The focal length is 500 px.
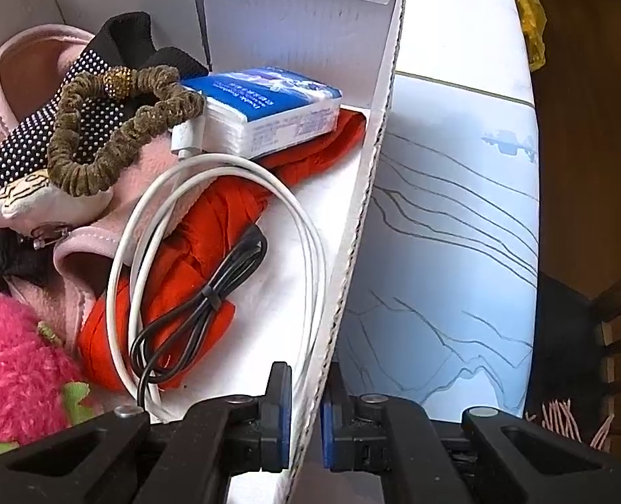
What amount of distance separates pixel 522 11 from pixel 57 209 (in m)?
1.149

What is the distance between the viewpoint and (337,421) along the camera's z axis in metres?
0.097

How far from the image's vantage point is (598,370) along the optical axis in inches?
21.38

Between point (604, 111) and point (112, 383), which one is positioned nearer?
point (112, 383)

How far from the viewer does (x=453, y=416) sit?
221 millimetres

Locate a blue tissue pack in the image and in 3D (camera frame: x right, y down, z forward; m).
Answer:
[269, 110], at (-0.018, -0.061, 0.210)

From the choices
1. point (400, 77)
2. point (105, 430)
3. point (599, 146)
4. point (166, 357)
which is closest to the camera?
point (105, 430)

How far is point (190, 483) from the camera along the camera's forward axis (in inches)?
2.52

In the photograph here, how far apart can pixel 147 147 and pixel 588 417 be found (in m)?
0.560

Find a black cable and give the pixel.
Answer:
[202,304]

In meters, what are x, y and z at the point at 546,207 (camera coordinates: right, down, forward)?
(0.562, -0.106, 1.097)

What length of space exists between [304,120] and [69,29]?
14.9 cm

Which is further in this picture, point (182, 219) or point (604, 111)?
point (604, 111)

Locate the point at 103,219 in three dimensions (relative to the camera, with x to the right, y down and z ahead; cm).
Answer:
(-8.3, -1.3, 19.0)

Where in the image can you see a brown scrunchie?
[108, 130]

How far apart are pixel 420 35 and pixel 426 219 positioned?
149mm

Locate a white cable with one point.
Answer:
(229,184)

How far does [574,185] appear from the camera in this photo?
3.710ft

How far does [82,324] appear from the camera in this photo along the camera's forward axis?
7.91 inches

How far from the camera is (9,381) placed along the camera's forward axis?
14.6 centimetres

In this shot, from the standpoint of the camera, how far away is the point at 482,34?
32.8 centimetres
